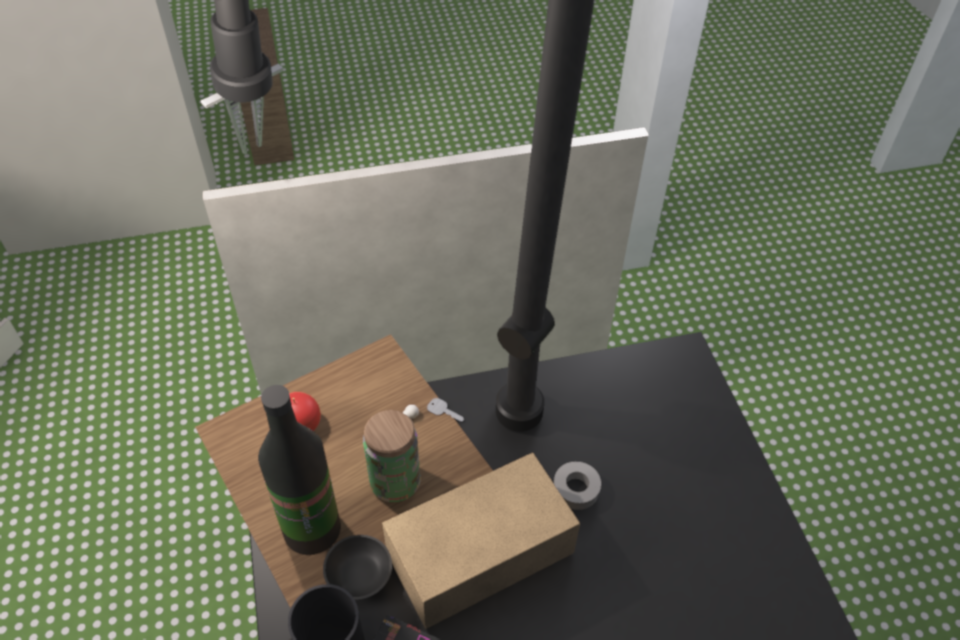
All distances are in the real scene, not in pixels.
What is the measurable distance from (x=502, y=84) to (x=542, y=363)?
1.962 m

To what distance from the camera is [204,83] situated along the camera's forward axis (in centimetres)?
310.9

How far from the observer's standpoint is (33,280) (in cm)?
251.3

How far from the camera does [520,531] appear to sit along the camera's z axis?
110.3 cm

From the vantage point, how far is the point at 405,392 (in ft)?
4.376

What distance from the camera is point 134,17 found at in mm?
2133

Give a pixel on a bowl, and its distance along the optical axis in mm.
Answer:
[358, 565], 1154 mm

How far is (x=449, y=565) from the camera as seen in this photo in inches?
42.26

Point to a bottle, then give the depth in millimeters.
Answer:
(297, 477), 1024 millimeters

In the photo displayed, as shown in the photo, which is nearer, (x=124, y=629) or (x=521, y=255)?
(x=521, y=255)

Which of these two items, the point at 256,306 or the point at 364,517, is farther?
the point at 256,306

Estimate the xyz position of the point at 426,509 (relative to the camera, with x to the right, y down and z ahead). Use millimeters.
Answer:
(-66, 235, 1120)

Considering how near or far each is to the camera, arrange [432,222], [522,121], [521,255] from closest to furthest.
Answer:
[521,255] < [432,222] < [522,121]

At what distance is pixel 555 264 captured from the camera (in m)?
1.718

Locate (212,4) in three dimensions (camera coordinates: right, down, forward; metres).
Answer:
(-1.015, -1.197, 3.430)

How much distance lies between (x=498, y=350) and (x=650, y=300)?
0.759 m

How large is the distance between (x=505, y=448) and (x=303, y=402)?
0.948ft

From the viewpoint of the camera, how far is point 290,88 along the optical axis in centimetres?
309.7

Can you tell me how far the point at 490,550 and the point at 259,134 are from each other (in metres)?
0.652
